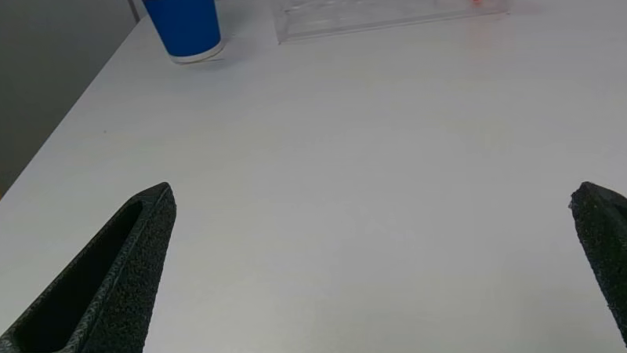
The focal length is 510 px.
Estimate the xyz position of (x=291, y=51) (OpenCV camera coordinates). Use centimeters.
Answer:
(-2.1, -12.7, 52.9)

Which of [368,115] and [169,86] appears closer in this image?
[368,115]

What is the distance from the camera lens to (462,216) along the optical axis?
11.65 inches

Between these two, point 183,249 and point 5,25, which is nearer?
point 183,249

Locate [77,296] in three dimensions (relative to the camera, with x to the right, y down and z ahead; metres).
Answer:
(-0.040, 0.021, 0.087)

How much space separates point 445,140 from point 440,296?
14.1 centimetres

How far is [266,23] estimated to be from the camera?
60.5 cm

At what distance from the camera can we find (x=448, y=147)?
35.3cm

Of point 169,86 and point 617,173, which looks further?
point 169,86

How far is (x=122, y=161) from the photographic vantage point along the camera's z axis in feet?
1.348

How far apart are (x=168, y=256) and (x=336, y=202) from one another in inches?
4.30

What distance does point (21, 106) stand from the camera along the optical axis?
89.9cm

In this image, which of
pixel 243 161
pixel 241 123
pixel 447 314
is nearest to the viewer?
pixel 447 314

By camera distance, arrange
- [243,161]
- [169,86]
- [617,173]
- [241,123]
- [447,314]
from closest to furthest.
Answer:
[447,314], [617,173], [243,161], [241,123], [169,86]

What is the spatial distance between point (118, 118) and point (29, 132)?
0.573 meters

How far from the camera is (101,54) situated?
80.9 cm

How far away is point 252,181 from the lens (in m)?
0.360

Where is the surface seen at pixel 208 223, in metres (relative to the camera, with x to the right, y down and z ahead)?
(-0.068, 0.031, 0.332)

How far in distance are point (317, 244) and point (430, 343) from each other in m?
0.093

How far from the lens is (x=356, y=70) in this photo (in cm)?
46.7

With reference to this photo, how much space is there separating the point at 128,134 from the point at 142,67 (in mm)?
143

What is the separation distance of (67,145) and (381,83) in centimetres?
27.7

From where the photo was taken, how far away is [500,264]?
0.862 ft
